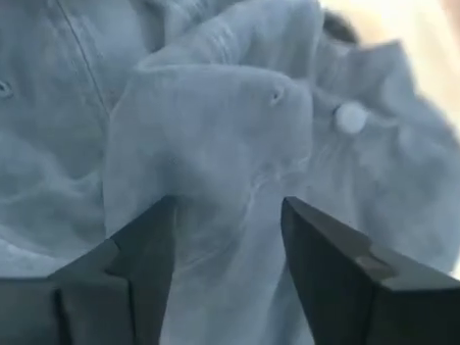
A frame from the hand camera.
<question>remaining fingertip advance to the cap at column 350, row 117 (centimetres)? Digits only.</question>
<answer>6.6</answer>
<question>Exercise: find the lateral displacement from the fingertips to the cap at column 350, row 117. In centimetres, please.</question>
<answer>6.4 to the right</answer>
